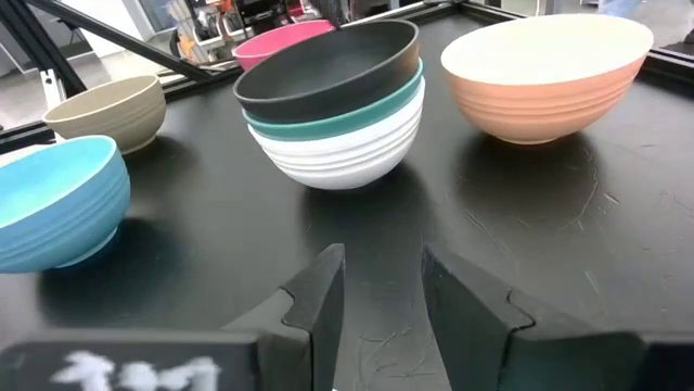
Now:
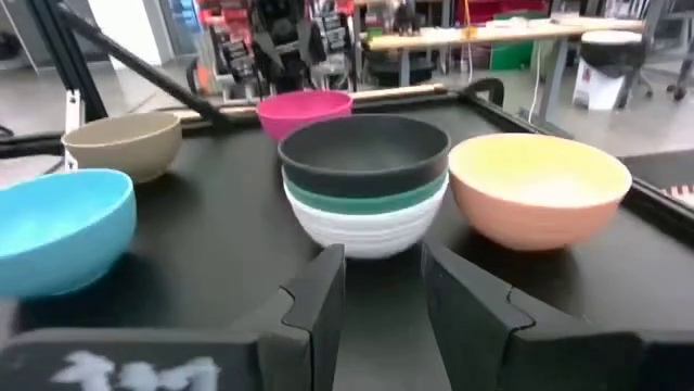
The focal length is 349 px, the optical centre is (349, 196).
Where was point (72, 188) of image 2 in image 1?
[57, 159]
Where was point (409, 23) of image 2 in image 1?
out of view
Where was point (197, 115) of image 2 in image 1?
[181, 77]
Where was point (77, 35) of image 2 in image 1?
[31, 7]
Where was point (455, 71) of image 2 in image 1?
out of view
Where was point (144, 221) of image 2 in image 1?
[143, 185]
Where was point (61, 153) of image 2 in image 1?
[54, 140]
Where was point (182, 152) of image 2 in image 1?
[170, 115]
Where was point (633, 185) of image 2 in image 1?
[652, 54]
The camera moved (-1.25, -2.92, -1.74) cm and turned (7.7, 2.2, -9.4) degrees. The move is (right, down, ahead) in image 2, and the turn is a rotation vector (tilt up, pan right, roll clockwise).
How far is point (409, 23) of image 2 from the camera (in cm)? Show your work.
In image 1: out of view, so can't triangulate
Depth by eye ≈ 272.1 cm
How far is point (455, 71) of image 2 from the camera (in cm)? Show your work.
In image 1: out of view, so can't triangulate
Depth by eye ≈ 396.4 cm
